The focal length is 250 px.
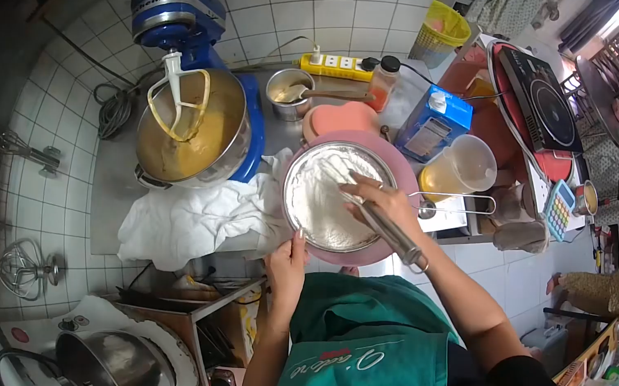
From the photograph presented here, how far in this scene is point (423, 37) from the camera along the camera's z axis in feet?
3.822

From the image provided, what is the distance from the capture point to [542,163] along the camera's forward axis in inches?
19.12

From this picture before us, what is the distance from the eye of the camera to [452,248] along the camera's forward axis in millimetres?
1215

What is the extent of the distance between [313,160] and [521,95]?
62.9 centimetres

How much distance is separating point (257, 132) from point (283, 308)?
1.276 ft

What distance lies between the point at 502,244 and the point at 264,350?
2.301 ft

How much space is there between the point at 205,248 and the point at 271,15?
0.574 meters

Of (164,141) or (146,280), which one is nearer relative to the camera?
(164,141)

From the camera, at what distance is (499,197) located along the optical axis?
0.743 meters

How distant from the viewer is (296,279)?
0.376 meters

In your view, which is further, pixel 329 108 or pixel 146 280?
pixel 146 280

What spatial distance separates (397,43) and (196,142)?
0.595 m

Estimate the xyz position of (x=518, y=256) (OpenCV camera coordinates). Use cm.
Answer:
(125.3, 36.9, 108.9)

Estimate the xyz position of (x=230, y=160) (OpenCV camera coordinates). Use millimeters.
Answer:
(-147, -61, 448)

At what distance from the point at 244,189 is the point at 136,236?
12.25 inches

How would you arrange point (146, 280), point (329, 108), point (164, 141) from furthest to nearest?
1. point (146, 280)
2. point (329, 108)
3. point (164, 141)

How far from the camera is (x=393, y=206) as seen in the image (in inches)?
12.32

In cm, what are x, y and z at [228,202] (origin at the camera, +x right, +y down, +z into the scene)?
(-17.4, 2.0, 52.4)

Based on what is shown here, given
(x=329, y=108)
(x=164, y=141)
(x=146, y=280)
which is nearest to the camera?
(x=164, y=141)

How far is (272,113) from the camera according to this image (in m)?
0.592

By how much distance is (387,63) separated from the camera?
443mm

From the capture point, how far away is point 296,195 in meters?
0.452
